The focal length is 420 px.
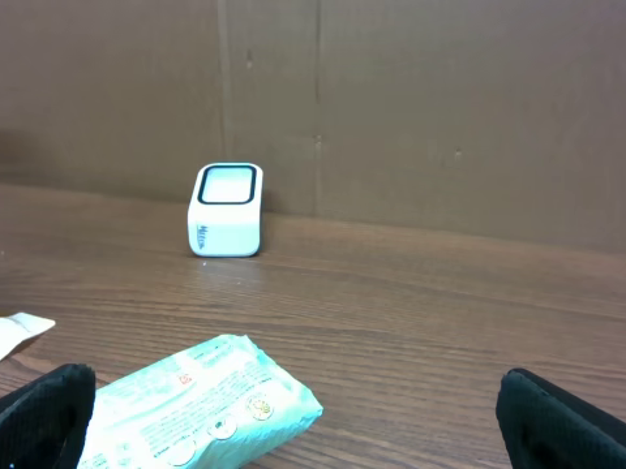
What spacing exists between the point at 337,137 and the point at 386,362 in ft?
1.130

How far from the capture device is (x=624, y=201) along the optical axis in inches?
21.38

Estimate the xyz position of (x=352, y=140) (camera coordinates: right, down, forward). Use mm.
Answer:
(56, -133, 599)

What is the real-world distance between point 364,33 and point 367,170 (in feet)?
0.590

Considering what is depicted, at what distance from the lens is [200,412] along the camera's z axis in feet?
0.604

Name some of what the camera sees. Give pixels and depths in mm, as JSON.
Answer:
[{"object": "teal pack", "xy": [197, 404], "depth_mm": 189}]

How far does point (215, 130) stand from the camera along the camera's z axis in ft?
2.128

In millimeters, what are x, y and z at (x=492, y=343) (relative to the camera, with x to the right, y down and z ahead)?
(164, 100, 393)

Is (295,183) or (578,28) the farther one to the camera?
(295,183)

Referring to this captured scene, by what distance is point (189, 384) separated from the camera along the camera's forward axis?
7.90 inches

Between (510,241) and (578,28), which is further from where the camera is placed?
(510,241)

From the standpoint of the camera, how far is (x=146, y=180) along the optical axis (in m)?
0.723

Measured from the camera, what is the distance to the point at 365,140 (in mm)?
594

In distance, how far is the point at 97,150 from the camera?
727mm

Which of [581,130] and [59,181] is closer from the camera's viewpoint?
[581,130]

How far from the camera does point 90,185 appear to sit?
0.762 metres

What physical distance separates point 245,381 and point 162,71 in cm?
57.3

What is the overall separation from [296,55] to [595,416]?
575 mm
